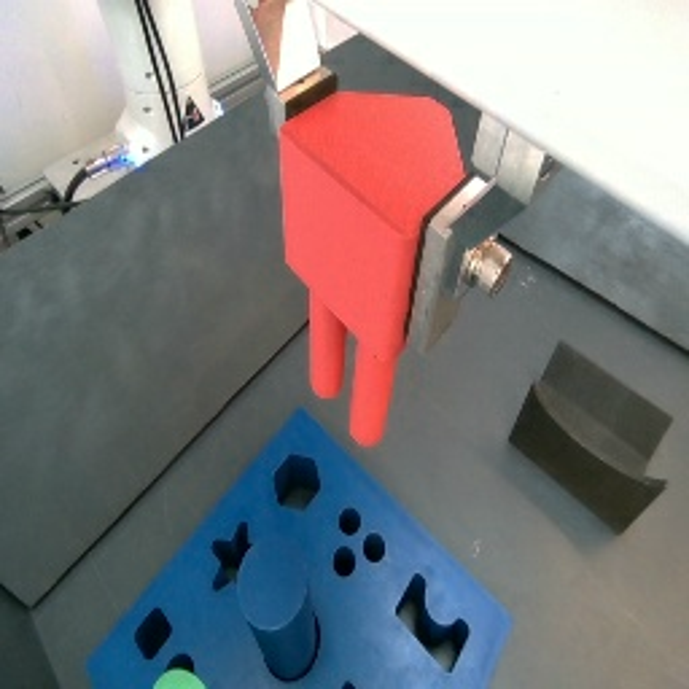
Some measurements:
point 33,434 z-depth (centimeters) = 37
which farther point 114,257 or point 458,375 = point 458,375
farthest of point 415,590 and point 327,122 = point 415,590
range to point 356,189 (centimeters) = 12
